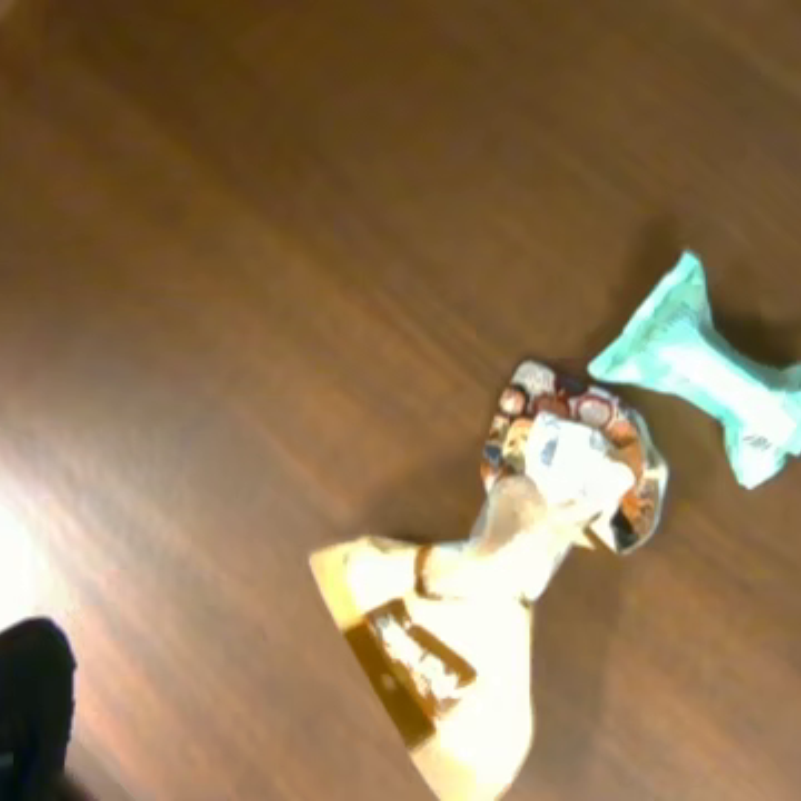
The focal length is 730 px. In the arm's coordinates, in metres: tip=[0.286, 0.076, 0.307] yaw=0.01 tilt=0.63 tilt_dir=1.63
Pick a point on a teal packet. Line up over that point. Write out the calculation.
Teal packet: pixel (670, 357)
Where the gripper would land: (492, 564)
Gap right in the image ≈ 0.095 m
Gap up in the image ≈ 0.108 m
Image right, in the arm's axes = (cos(yaw), sin(yaw)) = (cos(0.01), sin(0.01)) = (1.000, 0.010)
Image up, in the arm's axes = (-sin(yaw), cos(yaw)) = (-0.010, 1.000)
Move = gap right × image right + gap up × image up = 0.095 × (1.000, 0.010) + 0.108 × (-0.010, 1.000) = (0.094, 0.109) m
New position = tip + move = (0.286, 0.076) + (0.094, 0.109) = (0.380, 0.185) m
Length of the move = √(0.094² + 0.109²) = 0.144 m
Lined up before moving (within 0.02 m)? 0.144 ≥ 0.02, so no
